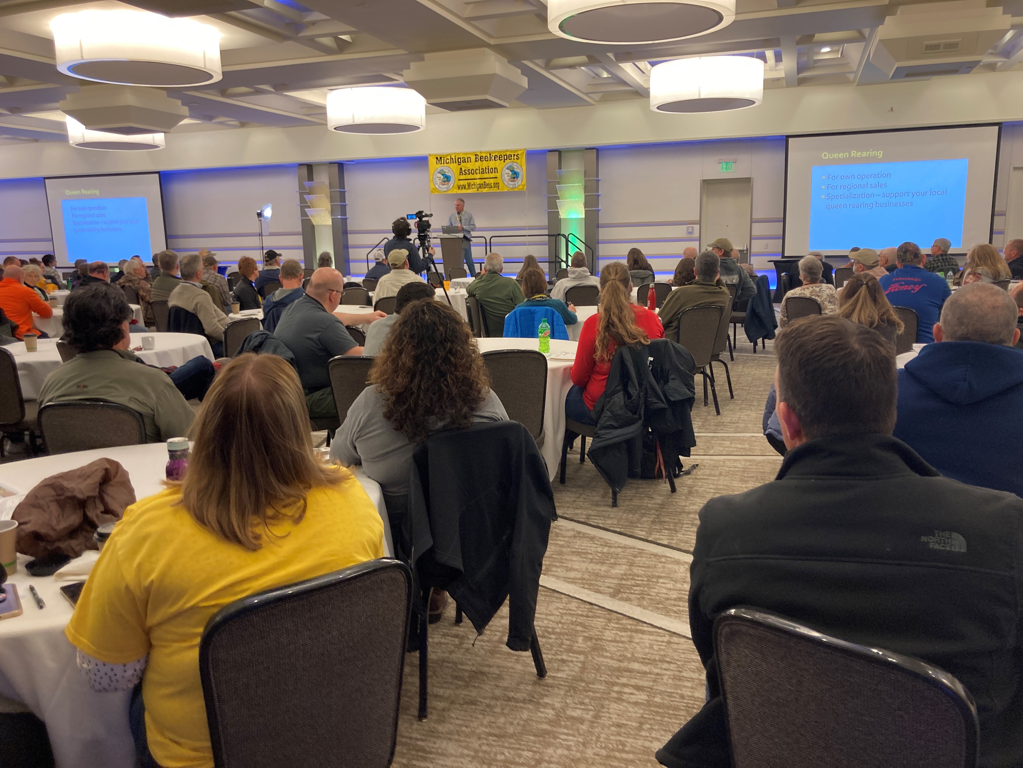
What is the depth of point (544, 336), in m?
4.680
